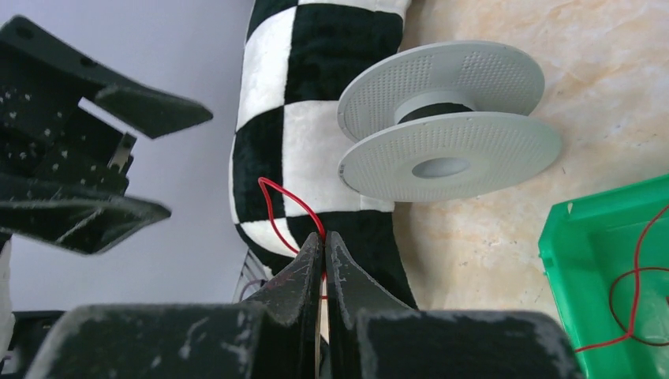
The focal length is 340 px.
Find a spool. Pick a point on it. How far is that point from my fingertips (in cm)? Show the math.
Where the fingertips would meet: pixel (325, 239), depth ≈ 14.9 cm
Spool: pixel (438, 106), depth ≈ 30.6 cm
Ahead = object depth − fingertip depth = 30.6 − 14.9 = 15.7 cm
Right of the fingertips ≈ 9.7 cm
Down from the fingertips ≈ -9.7 cm
Distance = √(ahead² + right² + down²) = √(15.7² + 9.7² + (-9.7)²) = 20.8 cm
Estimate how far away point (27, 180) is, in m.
0.177
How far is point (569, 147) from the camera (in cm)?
33.3
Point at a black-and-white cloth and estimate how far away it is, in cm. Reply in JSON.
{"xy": [316, 41], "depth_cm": 45.8}
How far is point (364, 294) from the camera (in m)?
0.082
